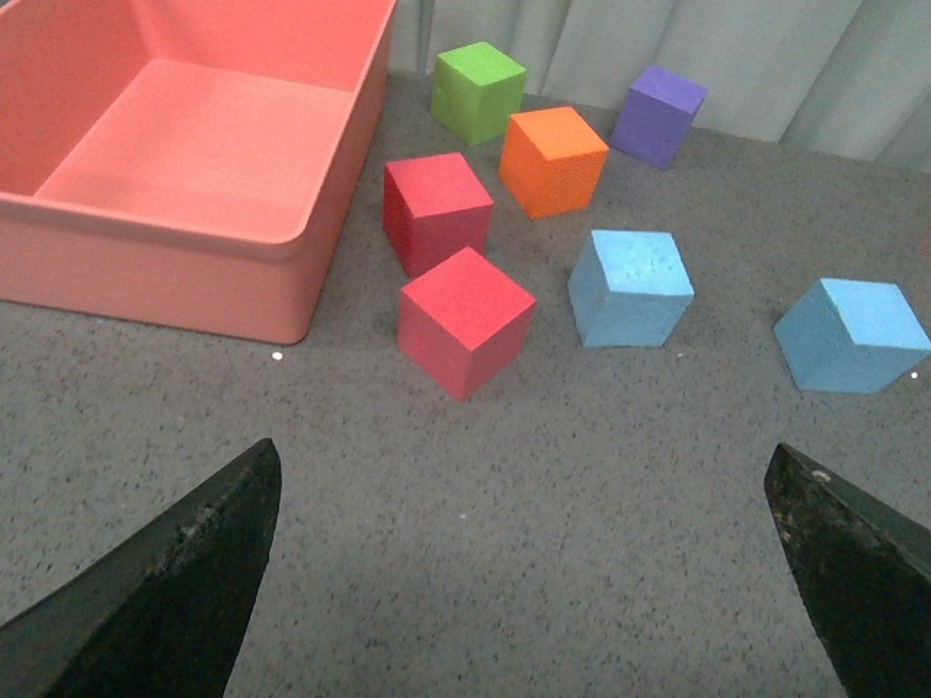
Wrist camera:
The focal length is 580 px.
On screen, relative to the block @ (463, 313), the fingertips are lower.
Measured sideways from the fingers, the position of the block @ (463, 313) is 1.1 cm to the left.
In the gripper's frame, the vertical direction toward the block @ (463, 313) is down.
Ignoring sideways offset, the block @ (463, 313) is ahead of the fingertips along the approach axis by 22.8 cm.
